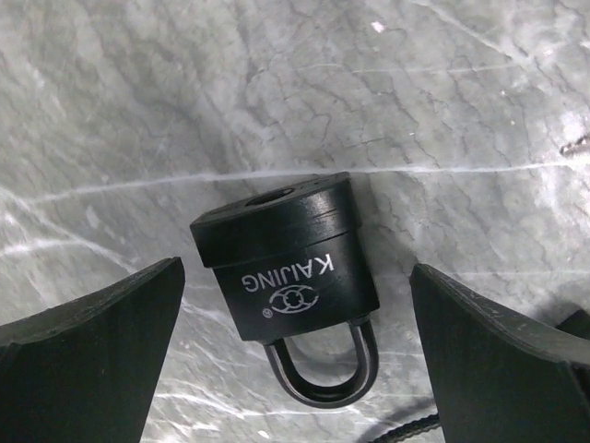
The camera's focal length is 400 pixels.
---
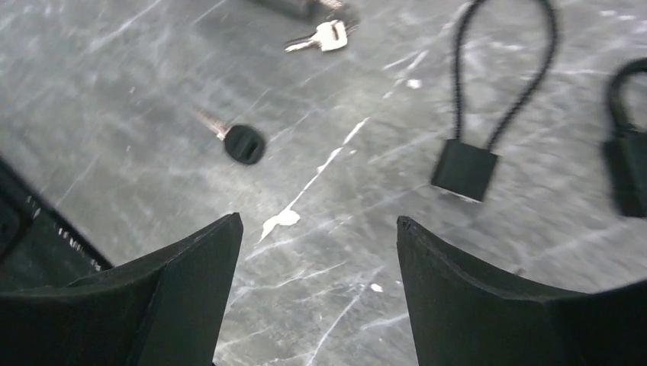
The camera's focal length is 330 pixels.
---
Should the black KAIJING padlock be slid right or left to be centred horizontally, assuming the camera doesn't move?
Left.
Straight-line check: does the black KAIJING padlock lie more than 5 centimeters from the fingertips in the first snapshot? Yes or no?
No.
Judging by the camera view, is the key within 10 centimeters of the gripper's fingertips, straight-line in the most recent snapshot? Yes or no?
No.
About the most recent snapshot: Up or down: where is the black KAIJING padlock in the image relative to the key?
Down.
